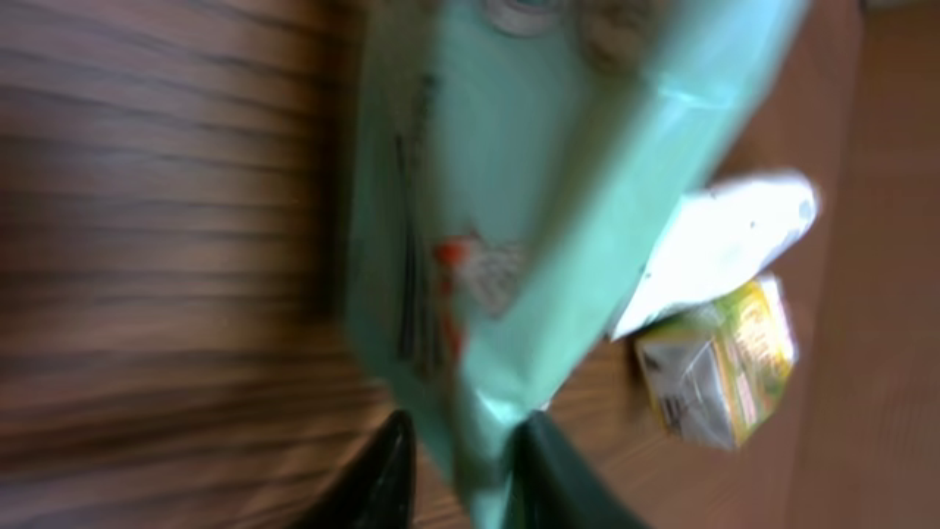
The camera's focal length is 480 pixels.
> To line the teal packet at (533, 152) up horizontally with the green packet at (720, 353) in the image, which way should it not slide, right or left?
A) right
B) left
B) left
> If the aim is to nudge the teal packet at (533, 152) so it ends up further from the green packet at (720, 353), should the gripper contact the teal packet at (533, 152) on its left or right side from the camera's perspective?
A) right
B) left
A) right
> Leaving out the nearer of the green packet at (720, 353) and the teal packet at (533, 152) to the camera, is the green packet at (720, 353) the one left?
A) no
B) yes
B) yes
> Sorting by position in the frame with the lowest in the image listed first, which of the teal packet at (533, 152) or the green packet at (720, 353) comes first?
A) the teal packet
B) the green packet
B) the green packet
